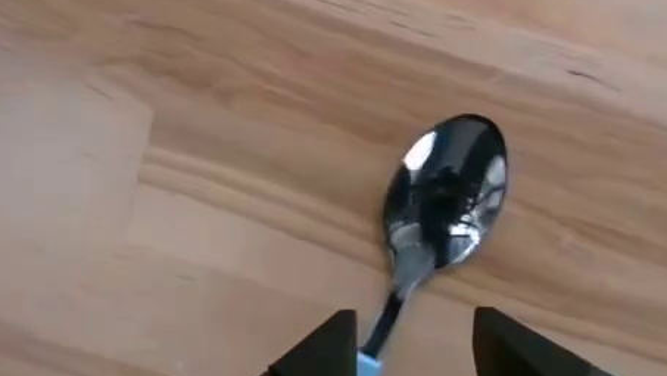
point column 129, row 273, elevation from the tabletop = 0.0 cm
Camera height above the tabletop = 13.6 cm
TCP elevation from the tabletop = 2.9 cm
